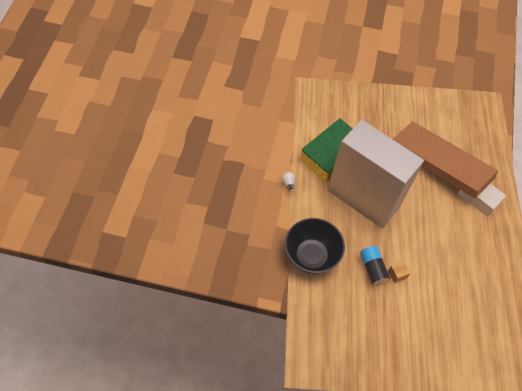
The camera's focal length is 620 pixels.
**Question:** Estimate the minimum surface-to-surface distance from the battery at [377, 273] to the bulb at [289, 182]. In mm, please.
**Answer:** 163

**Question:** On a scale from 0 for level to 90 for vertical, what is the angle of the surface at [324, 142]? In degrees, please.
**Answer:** 0

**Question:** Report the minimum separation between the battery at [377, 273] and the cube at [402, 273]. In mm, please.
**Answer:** 8

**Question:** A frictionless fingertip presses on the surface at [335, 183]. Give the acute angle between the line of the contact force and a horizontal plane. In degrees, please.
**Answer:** 0

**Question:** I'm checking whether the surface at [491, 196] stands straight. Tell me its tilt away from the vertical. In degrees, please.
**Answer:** 90

